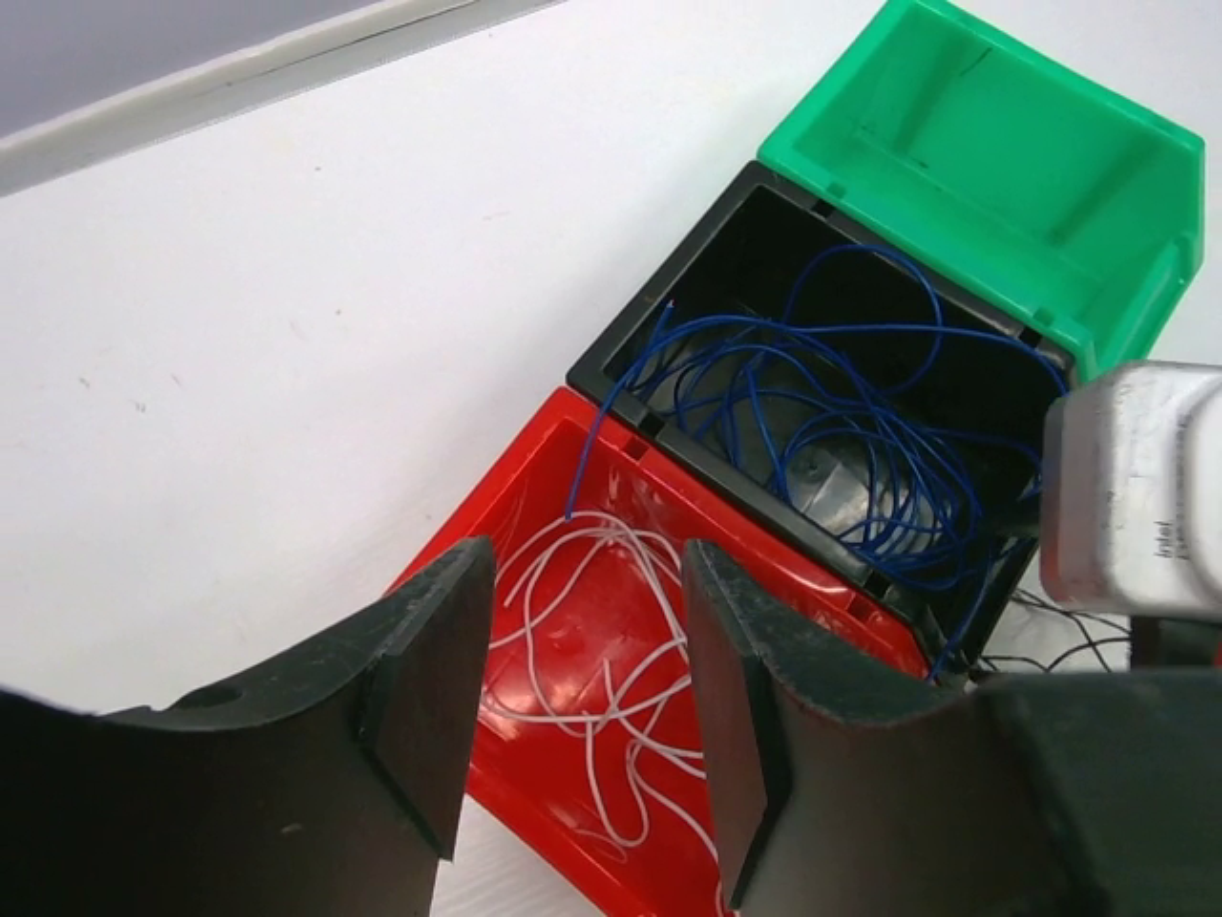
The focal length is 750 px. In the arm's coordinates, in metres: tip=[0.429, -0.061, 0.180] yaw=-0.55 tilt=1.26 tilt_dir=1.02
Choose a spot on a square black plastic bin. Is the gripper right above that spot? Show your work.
Square black plastic bin: pixel (739, 262)
Where the gripper would land: (601, 656)
Offset right in the picture ≈ 0.059 m
Offset up in the picture ≈ 0.160 m
Picture right, in the arm's axes = (cos(yaw), sin(yaw)) = (cos(-0.55), sin(-0.55)) = (0.853, -0.523)
Picture up, in the arm's axes = (-sin(yaw), cos(yaw)) = (0.523, 0.853)
Move = offset right × picture right + offset up × picture up = 0.059 × (0.853, -0.523) + 0.160 × (0.523, 0.853) = (0.134, 0.106) m
Goal = tip + move = (0.429, -0.061) + (0.134, 0.106) = (0.563, 0.045) m
Distance to move = √(0.134² + 0.106²) = 0.171 m
Lined up (within 0.02 m)? 0.171 ≥ 0.02, so no
